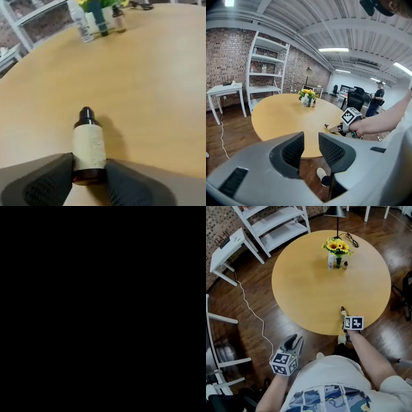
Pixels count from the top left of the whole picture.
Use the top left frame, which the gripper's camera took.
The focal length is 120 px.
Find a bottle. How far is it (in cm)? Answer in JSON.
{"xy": [89, 146], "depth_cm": 9.0}
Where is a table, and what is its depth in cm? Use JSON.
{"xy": [190, 88], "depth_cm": 13.4}
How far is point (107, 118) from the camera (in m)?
0.15
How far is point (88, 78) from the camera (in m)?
0.23
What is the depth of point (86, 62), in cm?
28.6
